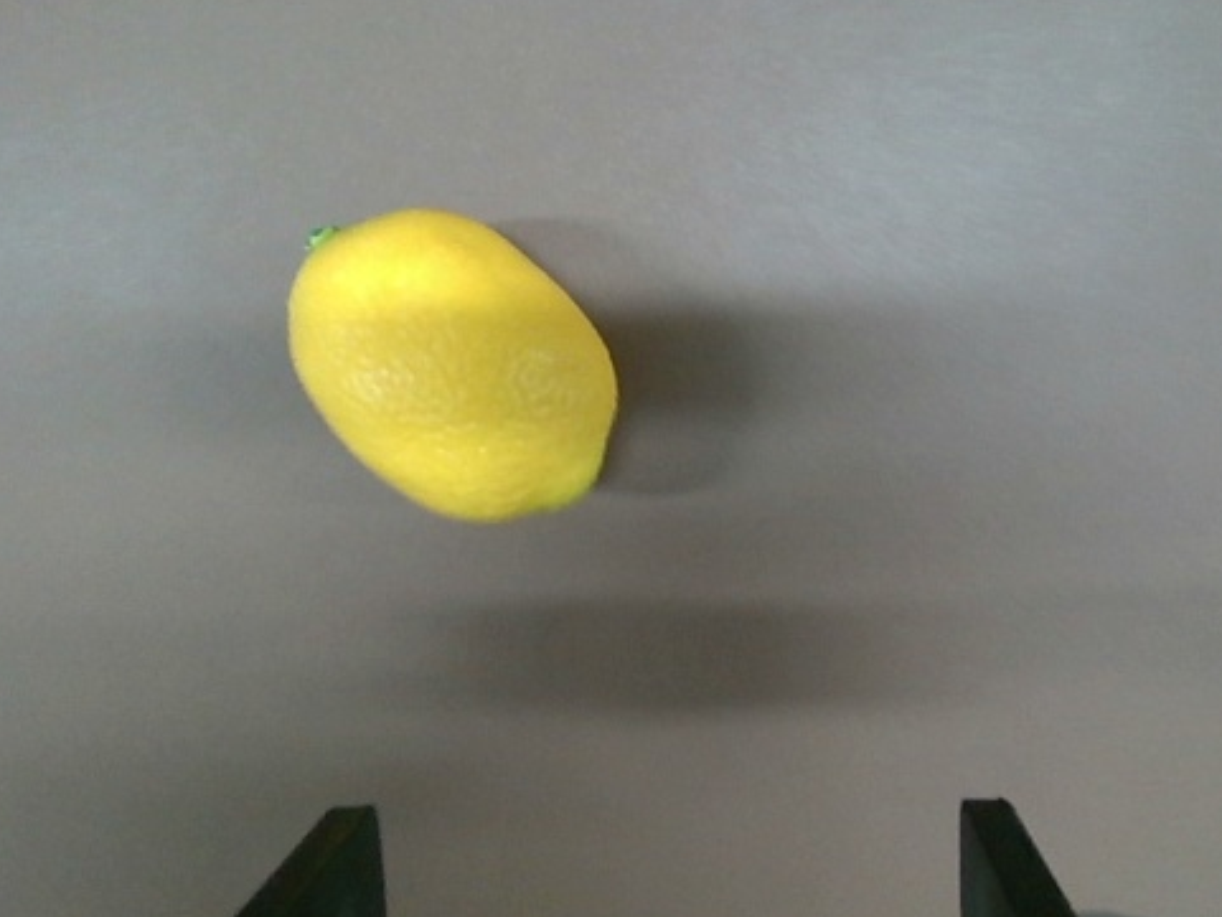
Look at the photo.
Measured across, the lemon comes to 5.5 centimeters.
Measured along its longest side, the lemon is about 8.1 centimeters.
